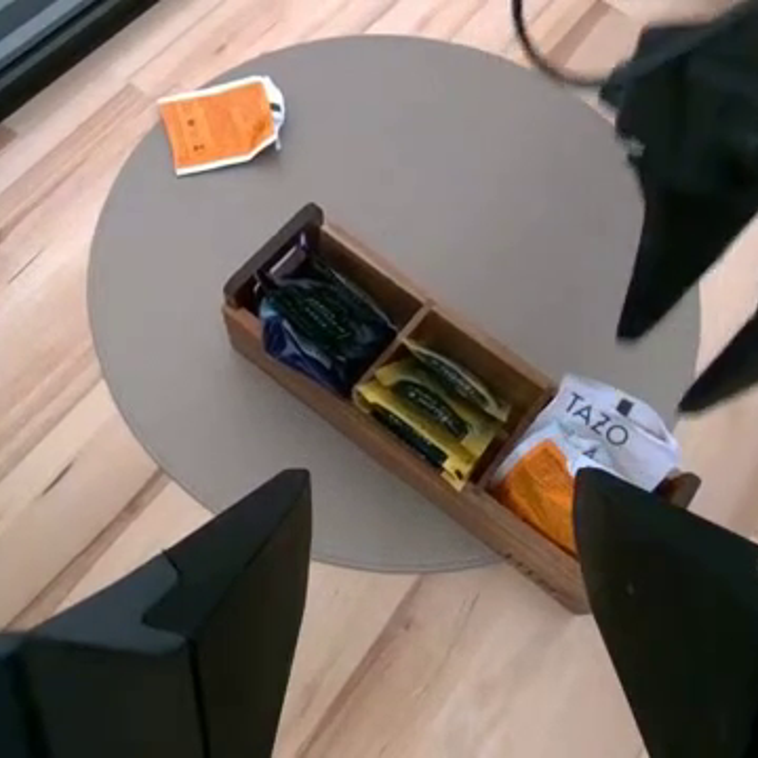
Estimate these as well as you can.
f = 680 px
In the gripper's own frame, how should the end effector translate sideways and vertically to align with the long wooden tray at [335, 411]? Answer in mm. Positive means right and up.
-36, -75

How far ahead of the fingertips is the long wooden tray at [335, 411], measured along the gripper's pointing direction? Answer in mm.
225

